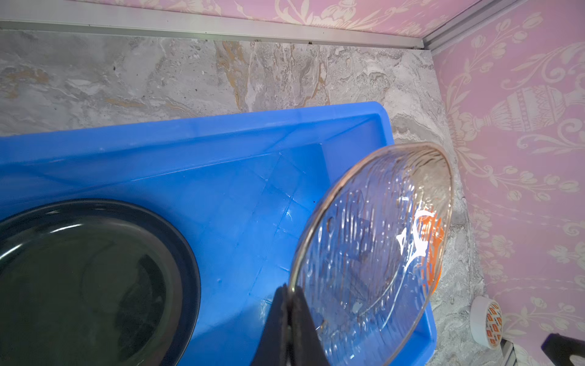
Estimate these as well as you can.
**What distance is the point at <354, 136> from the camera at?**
Approx. 23.2 cm.

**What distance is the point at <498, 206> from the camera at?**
Approx. 47.7 cm.

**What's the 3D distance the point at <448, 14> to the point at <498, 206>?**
Approx. 41.2 cm.

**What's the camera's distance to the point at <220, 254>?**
Approx. 20.6 cm.

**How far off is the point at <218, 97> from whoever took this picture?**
Approx. 22.6 cm.

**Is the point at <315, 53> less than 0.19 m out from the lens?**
No.

